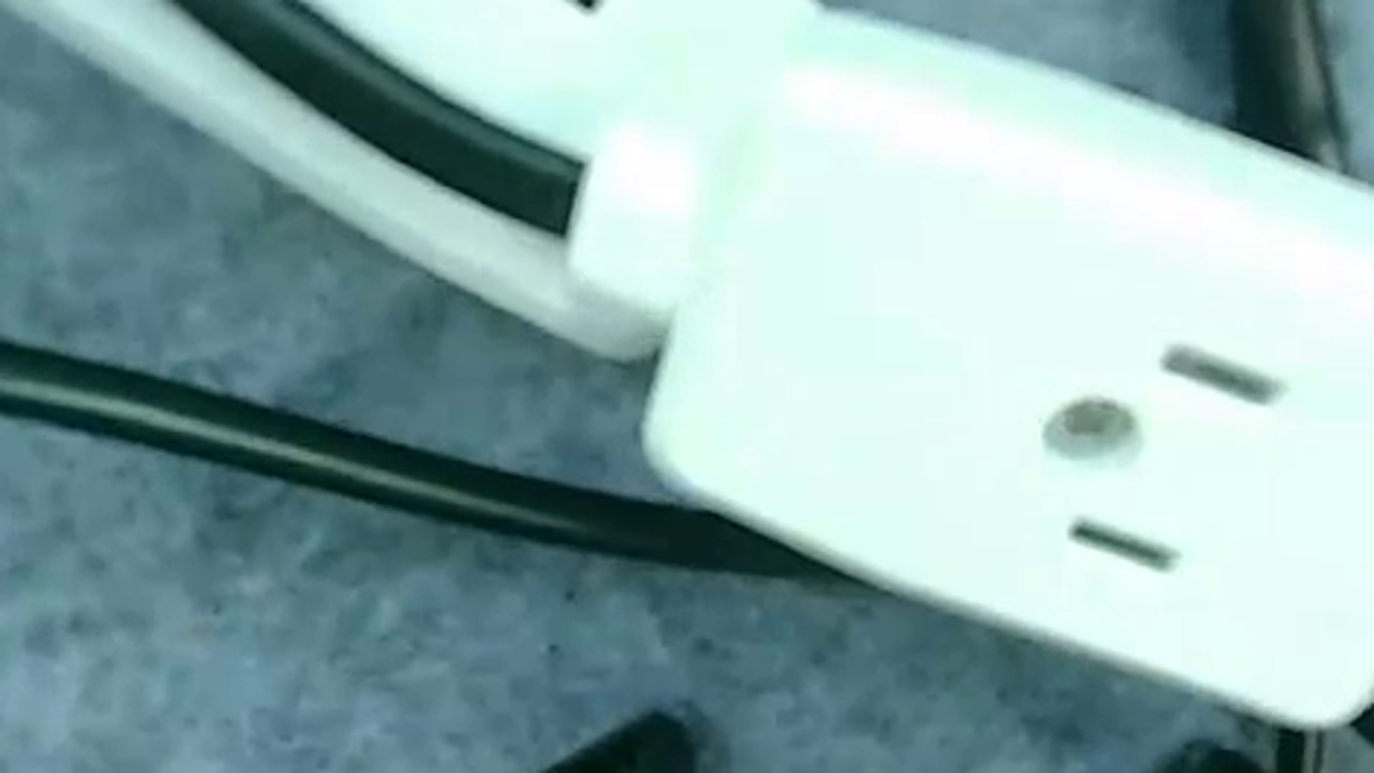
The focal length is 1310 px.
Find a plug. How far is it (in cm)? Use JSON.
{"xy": [1069, 363], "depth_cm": 8.5}
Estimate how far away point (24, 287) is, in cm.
13.2
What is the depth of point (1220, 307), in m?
0.08
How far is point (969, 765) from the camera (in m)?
0.14
